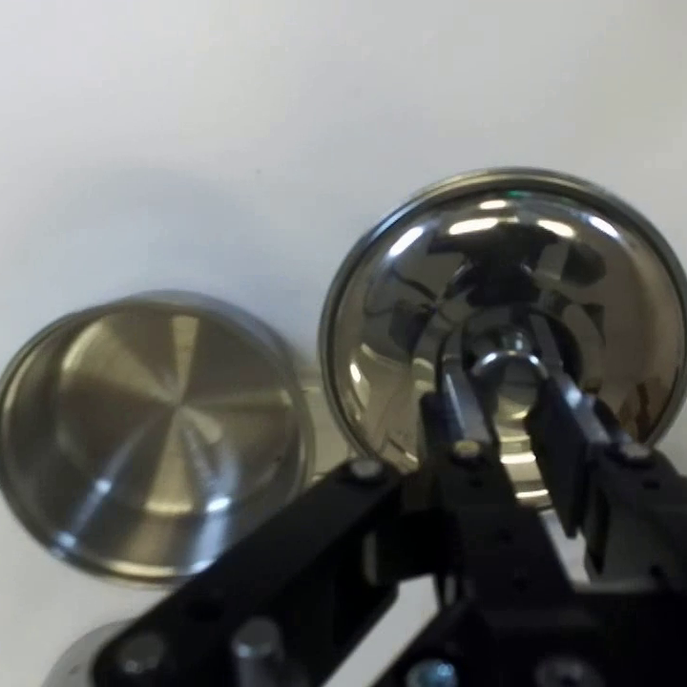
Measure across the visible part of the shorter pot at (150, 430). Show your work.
Actual size ≈ 10.5 cm
Opposite edges: (24, 526), (272, 331)
Apparent size = √((272 - 24)² + (526 - 331)²) = 315 px
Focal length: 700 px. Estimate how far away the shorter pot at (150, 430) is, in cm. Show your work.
Depth = focal length × actual size / apparent size = 700 × 10.5 / 315 = 23.3 cm
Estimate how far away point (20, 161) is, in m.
0.233
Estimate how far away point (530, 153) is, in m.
0.237
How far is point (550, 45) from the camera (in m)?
0.227
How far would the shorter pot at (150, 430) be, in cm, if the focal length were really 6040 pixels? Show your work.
Depth = focal length × actual size / apparent size = 6040 × 10.5 / 315 = 201.3 cm
